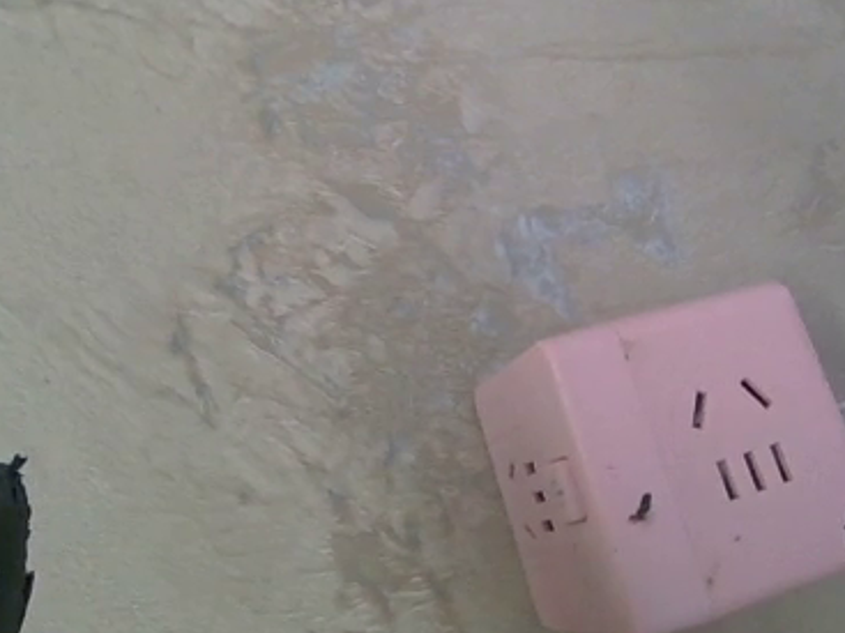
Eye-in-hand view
the pink cube socket at (678, 466) width across: 7.7 cm
the pink cube socket at (678, 466) depth estimate: 17.5 cm
